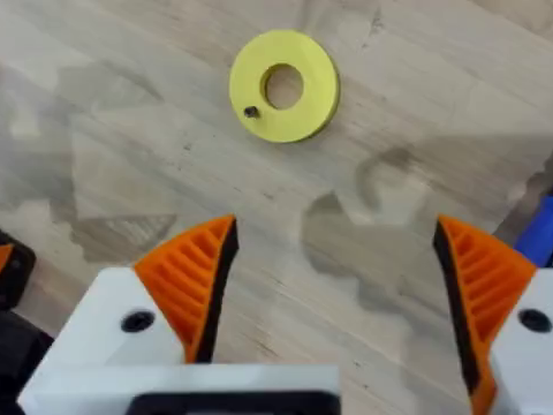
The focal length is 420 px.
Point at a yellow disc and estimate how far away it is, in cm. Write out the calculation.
Location: (282, 85)
Edges: (283, 30), (283, 142)
Size in pixels = 142 − 30 = 112 px
True size ≈ 8.9 cm
Depth = focal length × true size / size in pixels = 420 × 8.9 / 112 = 33.4 cm
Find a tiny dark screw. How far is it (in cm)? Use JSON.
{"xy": [251, 111], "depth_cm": 34.1}
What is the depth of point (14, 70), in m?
0.40
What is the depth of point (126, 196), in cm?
39.3
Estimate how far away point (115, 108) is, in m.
0.38
